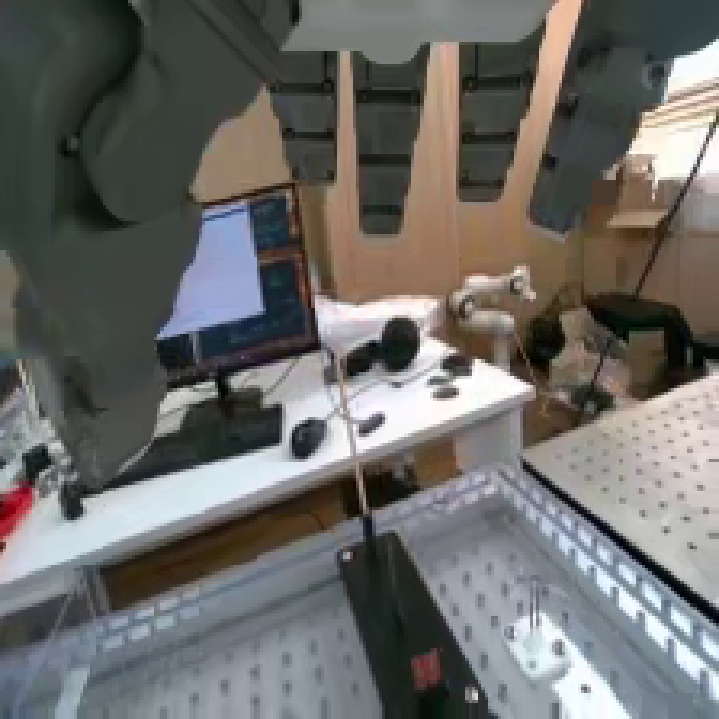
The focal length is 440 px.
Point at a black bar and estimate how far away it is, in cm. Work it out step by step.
Pixel: (399, 617)
Edges: (364, 649), (443, 623)
Apparent size = √((443 − 364)² + (649 − 623)²) = 83 px
Real size ≈ 6.7 cm
Depth = focal length × real size / apparent size = 440 × 6.7 / 83 = 35.5 cm
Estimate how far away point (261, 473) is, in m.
0.822
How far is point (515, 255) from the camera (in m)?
3.027
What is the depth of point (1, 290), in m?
2.294
